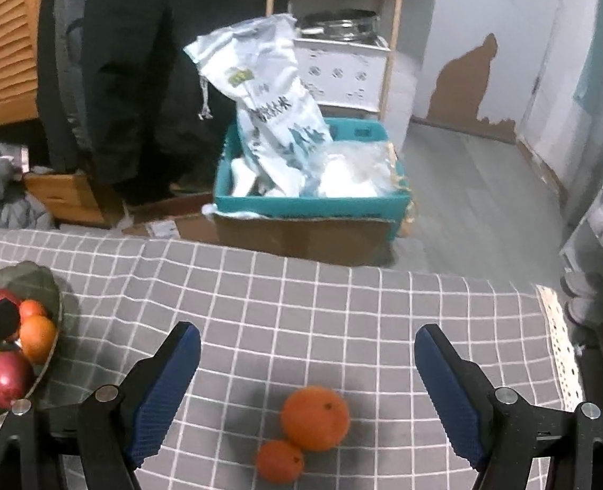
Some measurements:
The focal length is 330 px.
Of the surface at (176, 216) and the surface at (347, 366), which has the smaller depth? The surface at (347, 366).
Of the surface at (458, 436) and the surface at (95, 183), which has the smaller depth? The surface at (458, 436).
Of the surface at (180, 379) and the surface at (542, 95), which has the smaller depth? The surface at (180, 379).
If you measured straight from the surface at (95, 183) to the surface at (458, 436) with a ruler, what would you get? I need it in cm. Round it. Approx. 102 centimeters.
Give the 3D distance separating the surface at (124, 120) and the surface at (347, 366). I need it in cm. Round it. Approx. 59 centimeters.
Depth to the surface at (124, 120), please. I need it in cm. Round it. Approx. 55 centimeters.
Measure the straight-line distance from the surface at (176, 216) to the surface at (542, 95). I need it in cm. Round it. Approx. 181 centimeters.
